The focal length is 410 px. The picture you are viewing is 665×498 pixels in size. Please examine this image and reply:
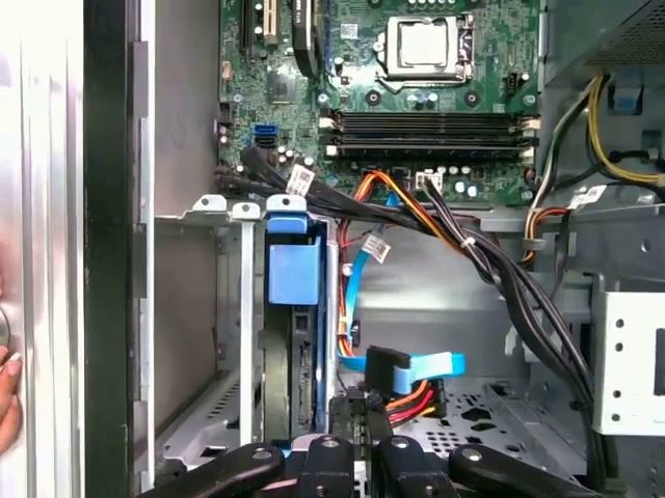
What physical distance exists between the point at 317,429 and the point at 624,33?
0.278m

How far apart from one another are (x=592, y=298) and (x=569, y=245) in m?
0.086

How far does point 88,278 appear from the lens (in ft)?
0.550

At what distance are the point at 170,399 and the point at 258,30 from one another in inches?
10.45

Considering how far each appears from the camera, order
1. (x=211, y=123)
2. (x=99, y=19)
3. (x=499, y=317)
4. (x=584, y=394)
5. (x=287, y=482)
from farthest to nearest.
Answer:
(x=499, y=317) > (x=211, y=123) > (x=584, y=394) > (x=99, y=19) > (x=287, y=482)

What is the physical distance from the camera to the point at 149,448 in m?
0.177

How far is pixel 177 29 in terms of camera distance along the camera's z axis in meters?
0.246

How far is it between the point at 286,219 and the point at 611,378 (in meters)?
0.152

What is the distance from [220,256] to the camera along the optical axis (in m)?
0.337

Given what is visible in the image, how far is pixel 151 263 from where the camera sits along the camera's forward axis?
0.567ft

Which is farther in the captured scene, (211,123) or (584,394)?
(211,123)

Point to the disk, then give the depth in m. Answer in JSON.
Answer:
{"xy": [292, 312], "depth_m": 0.187}

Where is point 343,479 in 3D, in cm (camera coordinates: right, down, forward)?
(0.2, 5.1, 9.1)

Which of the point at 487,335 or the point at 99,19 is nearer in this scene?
the point at 99,19

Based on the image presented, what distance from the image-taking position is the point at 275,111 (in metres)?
0.318

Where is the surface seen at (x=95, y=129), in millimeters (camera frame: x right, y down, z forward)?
(-96, -51, 165)

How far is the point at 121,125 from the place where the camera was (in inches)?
6.49

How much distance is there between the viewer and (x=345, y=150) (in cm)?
29.8

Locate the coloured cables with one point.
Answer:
[400,379]
